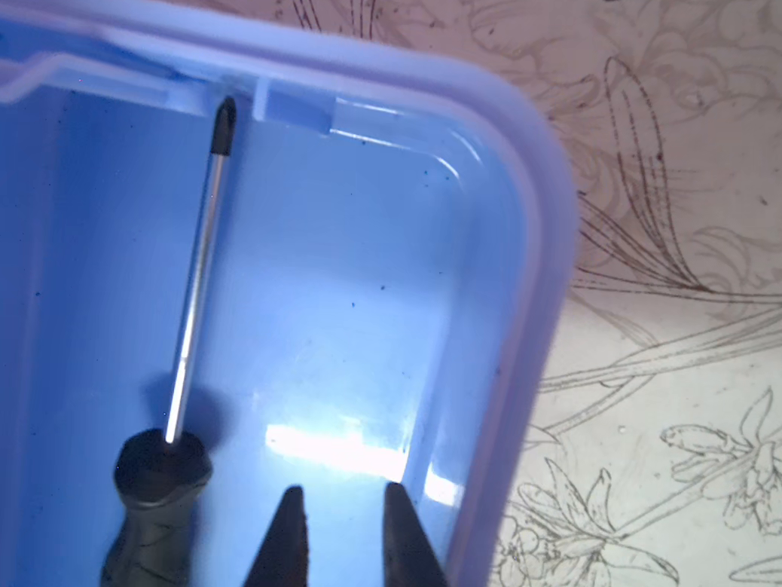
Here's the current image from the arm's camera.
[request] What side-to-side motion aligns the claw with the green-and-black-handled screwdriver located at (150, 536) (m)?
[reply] left: 0.058 m
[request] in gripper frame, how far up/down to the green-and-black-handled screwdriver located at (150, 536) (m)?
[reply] down: 0.054 m
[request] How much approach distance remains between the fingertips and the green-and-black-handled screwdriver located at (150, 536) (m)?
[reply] about 0.033 m
